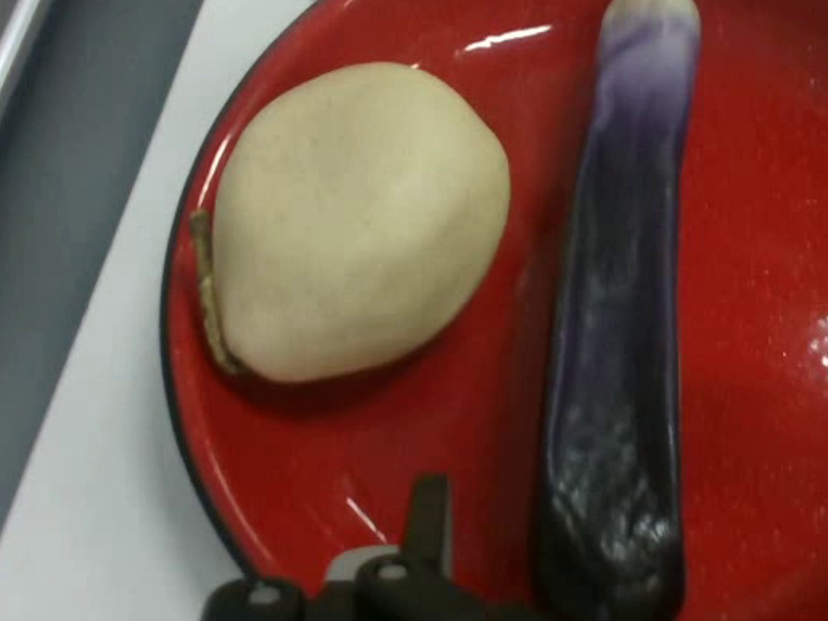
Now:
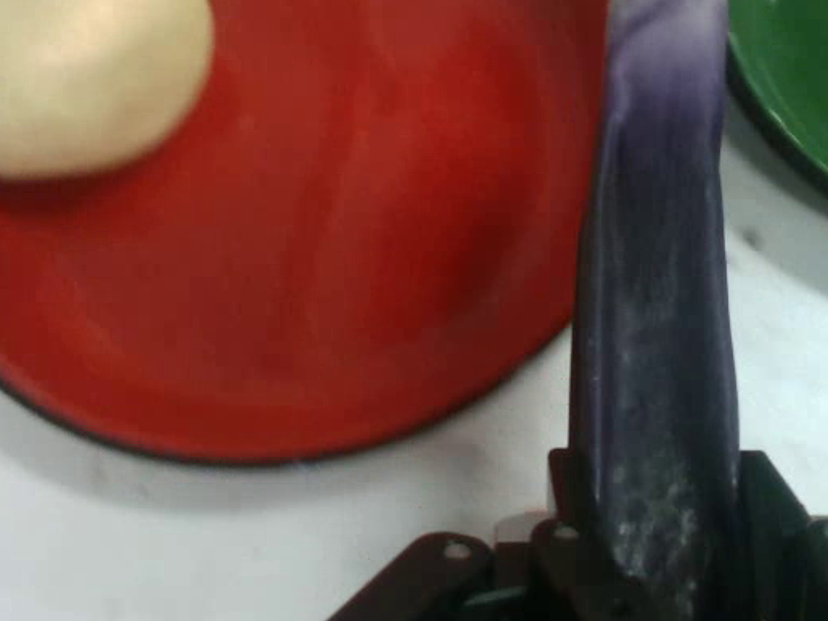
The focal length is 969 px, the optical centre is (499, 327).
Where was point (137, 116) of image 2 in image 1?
[443, 296]
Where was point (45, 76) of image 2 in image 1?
[356, 266]
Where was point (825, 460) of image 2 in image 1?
out of view
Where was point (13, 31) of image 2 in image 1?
[316, 217]
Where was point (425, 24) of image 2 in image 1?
[729, 149]
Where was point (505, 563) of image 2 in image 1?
on the gripper
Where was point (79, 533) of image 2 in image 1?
out of view
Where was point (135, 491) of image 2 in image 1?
out of view
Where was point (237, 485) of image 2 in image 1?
out of view
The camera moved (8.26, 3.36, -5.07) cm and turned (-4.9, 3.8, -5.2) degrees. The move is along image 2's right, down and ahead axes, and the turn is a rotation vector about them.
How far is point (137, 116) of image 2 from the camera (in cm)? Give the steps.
Same point in image 1: (443, 296)
Lens distortion: small
Without the rotation = (443, 296) rotated by (4.9, -3.8, 5.2) degrees = (385, 204)
Parallax in x = 385 - 137 = 248 px
Pixels from centre = 385 - 499 = -114 px
Depth = (focal length · move right - pixels from centre · move ahead) / parallax = (969 · 8.26 - (-114) · (-5.07)) / 248 = (8003.94 - 577.98) / 248 = 7425.96 / 248 = 29.9 cm
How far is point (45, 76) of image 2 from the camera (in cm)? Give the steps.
Same point in image 1: (356, 266)
Lens distortion: small
Without the rotation = (356, 266) rotated by (4.9, -3.8, 5.2) degrees = (298, 165)
Parallax in x = 298 - 45 = 253 px
Pixels from centre = 298 - 499 = -201 px
Depth = (focal length · move right - pixels from centre · move ahead) / parallax = (969 · 8.26 - (-201) · (-5.07)) / 253 = (8003.94 - 1019.07) / 253 = 6984.87 / 253 = 27.6 cm
